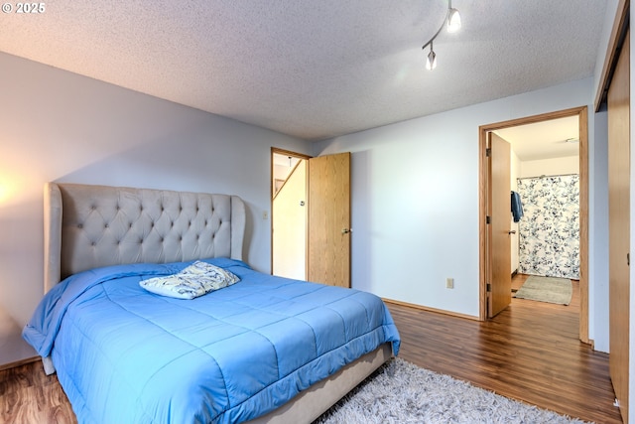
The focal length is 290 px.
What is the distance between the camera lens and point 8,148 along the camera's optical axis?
2.11 metres

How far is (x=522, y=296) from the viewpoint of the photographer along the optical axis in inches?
164

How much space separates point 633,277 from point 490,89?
2.26 metres

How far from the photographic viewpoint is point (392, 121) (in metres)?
3.74

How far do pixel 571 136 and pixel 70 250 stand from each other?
20.0 feet

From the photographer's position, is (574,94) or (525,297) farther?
(525,297)

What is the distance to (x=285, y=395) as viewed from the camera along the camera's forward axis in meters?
1.32

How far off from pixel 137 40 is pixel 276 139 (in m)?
2.24

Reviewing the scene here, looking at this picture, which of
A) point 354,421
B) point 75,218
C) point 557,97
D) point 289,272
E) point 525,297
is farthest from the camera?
point 289,272

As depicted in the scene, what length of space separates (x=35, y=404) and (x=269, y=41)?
8.96 feet

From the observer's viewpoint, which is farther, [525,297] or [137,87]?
[525,297]

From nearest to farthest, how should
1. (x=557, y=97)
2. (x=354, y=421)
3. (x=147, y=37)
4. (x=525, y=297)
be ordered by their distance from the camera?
(x=354, y=421) → (x=147, y=37) → (x=557, y=97) → (x=525, y=297)

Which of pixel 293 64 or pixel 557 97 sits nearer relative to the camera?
pixel 293 64

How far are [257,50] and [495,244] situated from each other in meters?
3.16

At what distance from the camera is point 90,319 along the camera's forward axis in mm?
1588

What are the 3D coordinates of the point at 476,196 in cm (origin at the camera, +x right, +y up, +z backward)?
(176, 18, -317)

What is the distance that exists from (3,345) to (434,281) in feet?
13.0

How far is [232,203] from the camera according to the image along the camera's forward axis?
11.1ft

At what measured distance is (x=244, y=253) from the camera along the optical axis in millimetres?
3652

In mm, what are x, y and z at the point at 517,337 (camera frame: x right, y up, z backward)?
(1890, -1182, -2711)

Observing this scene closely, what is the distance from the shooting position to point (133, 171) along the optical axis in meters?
2.71

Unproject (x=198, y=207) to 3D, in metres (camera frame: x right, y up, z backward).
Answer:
(-1.26, 0.05, -3.05)

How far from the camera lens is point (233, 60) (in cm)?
222
